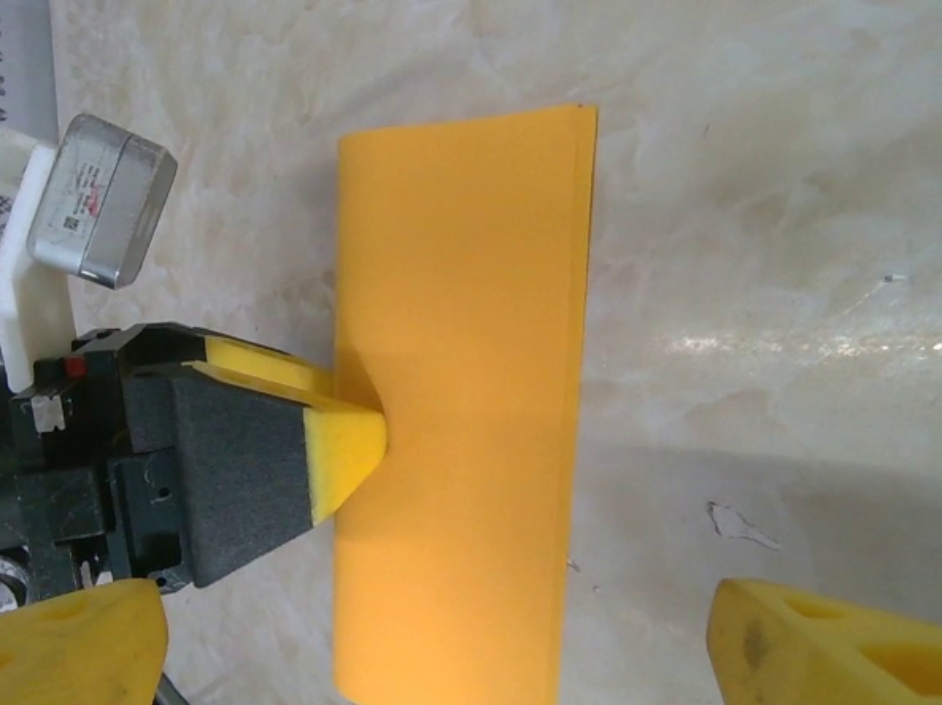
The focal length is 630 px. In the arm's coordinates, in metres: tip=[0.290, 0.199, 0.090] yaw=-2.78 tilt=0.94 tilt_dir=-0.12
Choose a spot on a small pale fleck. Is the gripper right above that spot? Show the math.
Small pale fleck: at (731, 523)
Going straight down, the gripper lands at: (700, 511)
Offset right in the image: about 0.007 m
Offset up in the image: about -0.002 m
Image right, in the arm's axes = (cos(yaw), sin(yaw)) = (cos(-2.78), sin(-2.78)) = (-0.935, -0.354)
Image up, in the arm's axes = (-sin(yaw), cos(yaw)) = (0.354, -0.935)
Move = offset right * image right + offset up * image up = 0.007 * (-0.935, -0.354) + (-0.002) * (0.354, -0.935) = (-0.007, -0.001) m
New position = tip + move = (0.290, 0.199) + (-0.007, -0.001) = (0.283, 0.198) m
Length of the move = sqrt((-0.007)^2 + (-0.001)^2) = 0.007 m
Lined up (within 0.02 m)? 0.007 < 0.02, so yes
